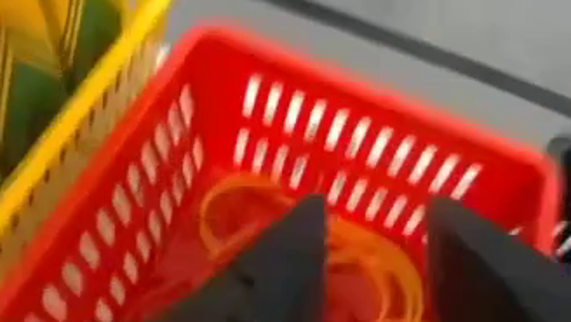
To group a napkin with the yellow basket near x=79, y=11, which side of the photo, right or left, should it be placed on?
Left

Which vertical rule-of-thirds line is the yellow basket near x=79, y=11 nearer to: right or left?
Left

